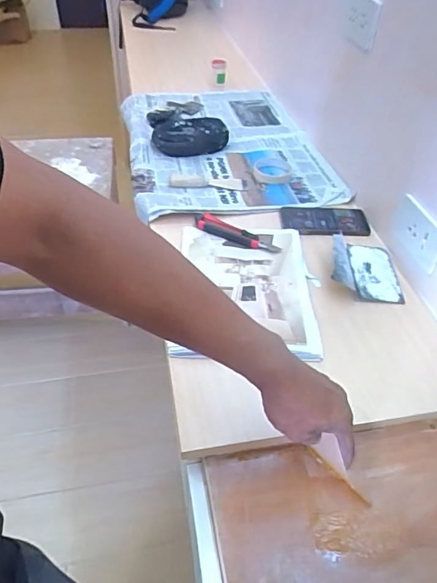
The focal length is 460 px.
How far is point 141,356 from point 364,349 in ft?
3.760

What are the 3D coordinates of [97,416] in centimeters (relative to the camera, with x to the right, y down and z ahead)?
(-39.7, 40.7, 150.1)

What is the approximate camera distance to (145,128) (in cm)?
114.5

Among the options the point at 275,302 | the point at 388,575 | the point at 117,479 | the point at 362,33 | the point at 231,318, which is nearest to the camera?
the point at 231,318

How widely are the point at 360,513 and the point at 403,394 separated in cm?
16.1

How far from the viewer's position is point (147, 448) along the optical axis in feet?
4.654

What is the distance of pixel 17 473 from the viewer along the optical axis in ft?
4.383

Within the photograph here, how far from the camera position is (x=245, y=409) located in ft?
1.893

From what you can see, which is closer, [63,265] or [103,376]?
[63,265]

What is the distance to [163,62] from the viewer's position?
178.7cm

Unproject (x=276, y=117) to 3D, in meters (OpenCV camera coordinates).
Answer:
(0.157, -0.467, 1.232)

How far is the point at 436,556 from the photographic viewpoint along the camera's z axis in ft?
1.579

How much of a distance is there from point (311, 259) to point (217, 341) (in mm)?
442

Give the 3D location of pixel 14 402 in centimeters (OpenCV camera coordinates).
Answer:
(-67.6, 36.8, 152.0)

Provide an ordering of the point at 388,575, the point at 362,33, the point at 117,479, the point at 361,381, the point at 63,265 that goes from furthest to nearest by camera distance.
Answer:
the point at 117,479, the point at 362,33, the point at 361,381, the point at 388,575, the point at 63,265

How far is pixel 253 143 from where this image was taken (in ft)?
3.627

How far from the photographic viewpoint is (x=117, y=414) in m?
1.503

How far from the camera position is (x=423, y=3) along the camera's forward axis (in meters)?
1.212

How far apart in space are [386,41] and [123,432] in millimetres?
1397

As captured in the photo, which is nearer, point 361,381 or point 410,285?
point 361,381

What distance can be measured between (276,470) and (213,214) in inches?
19.11

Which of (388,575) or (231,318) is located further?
(388,575)

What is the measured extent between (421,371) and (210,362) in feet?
0.929
